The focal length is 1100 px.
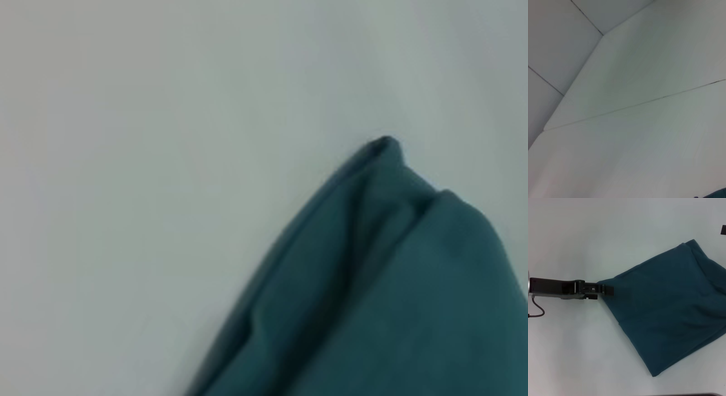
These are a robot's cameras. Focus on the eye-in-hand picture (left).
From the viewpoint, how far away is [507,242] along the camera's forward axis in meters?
0.532

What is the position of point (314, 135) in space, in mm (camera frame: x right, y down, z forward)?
(18, -22, 398)

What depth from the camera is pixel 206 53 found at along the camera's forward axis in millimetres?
357

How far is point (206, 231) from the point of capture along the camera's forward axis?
0.309 metres

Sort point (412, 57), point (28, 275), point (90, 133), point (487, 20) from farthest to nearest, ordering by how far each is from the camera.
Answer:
point (487, 20) > point (412, 57) > point (90, 133) > point (28, 275)

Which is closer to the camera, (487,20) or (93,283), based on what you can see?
(93,283)

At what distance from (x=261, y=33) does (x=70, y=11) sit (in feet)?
0.361

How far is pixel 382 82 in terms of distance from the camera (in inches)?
18.89

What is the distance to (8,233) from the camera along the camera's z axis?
0.242 m

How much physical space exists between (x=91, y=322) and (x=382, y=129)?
0.229m

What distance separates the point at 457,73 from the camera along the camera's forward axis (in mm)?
583

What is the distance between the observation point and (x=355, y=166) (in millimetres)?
408

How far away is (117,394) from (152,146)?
83 mm

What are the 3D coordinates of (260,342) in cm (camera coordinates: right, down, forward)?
(-0.1, 3.8, 28.9)

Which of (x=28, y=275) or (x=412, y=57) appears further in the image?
(x=412, y=57)

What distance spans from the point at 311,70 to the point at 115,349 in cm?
19.5

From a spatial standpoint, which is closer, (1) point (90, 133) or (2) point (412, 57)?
(1) point (90, 133)

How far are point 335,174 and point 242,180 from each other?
0.064 meters

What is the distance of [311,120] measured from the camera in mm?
402

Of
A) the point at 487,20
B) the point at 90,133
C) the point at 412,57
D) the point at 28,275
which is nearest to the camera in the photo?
the point at 28,275

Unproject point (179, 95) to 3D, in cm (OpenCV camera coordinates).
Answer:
(-2.5, -3.0, 33.0)

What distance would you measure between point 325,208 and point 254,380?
3.98 inches

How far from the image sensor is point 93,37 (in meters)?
0.307
